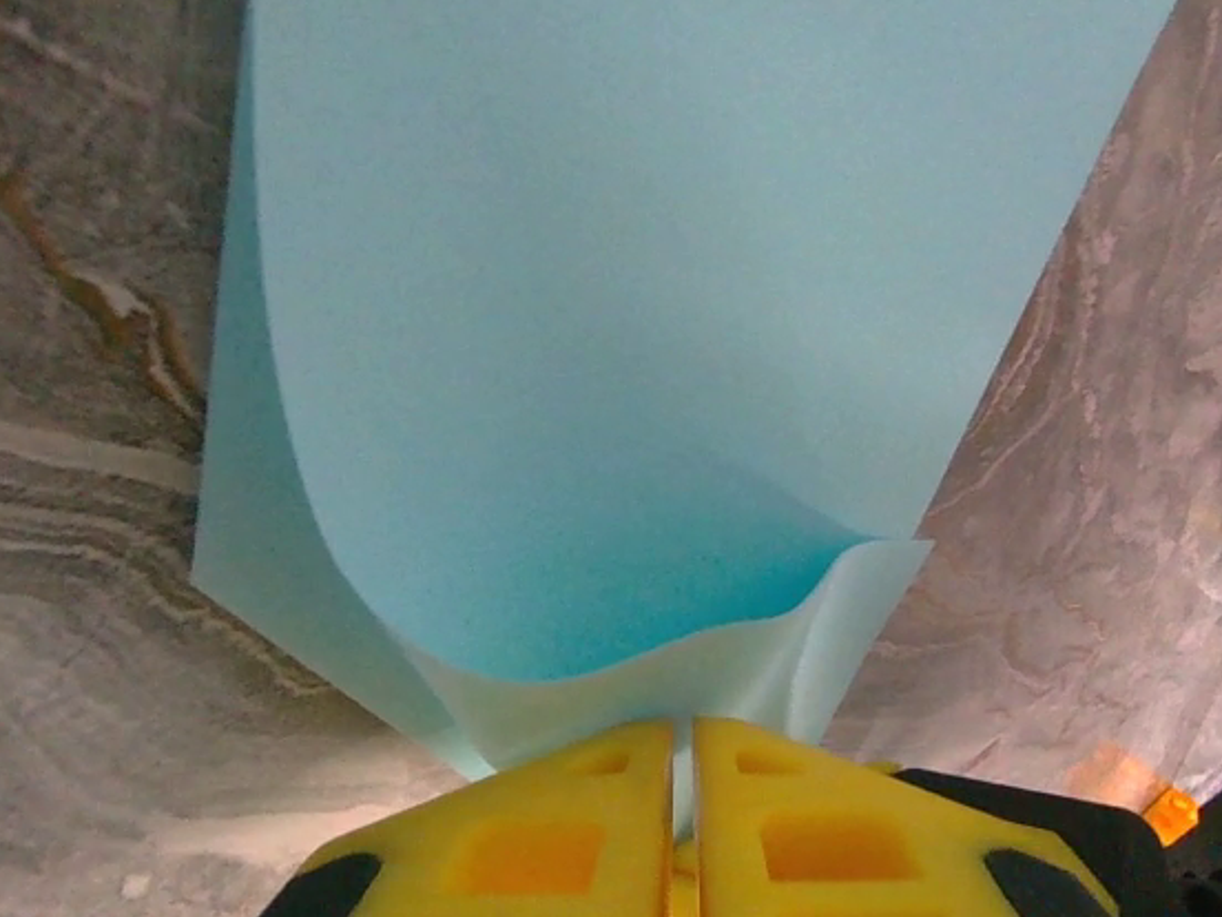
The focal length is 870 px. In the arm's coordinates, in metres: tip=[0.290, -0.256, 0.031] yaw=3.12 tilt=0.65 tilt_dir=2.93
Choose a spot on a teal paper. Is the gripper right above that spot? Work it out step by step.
Teal paper: at (643, 222)
Where the gripper would land: (602, 682)
Error right in the picture ≈ 0.007 m
Error up in the picture ≈ 0.054 m
Picture right, in the arm's axes = (cos(yaw), sin(yaw)) = (cos(3.12), sin(3.12)) = (-1.000, 0.022)
Picture up, in the arm's axes = (-sin(yaw), cos(yaw)) = (-0.022, -1.000)
Move = error right * picture right + error up * picture up = 0.007 * (-1.000, 0.022) + 0.054 * (-0.022, -1.000) = (-0.008, -0.054) m
New position = tip + move = (0.290, -0.256) + (-0.008, -0.054) = (0.282, -0.310) m
Distance to move = sqrt((-0.008)^2 + (-0.054)^2) = 0.055 m
Lined up (within 0.02 m)? 0.055 >= 0.02, so no
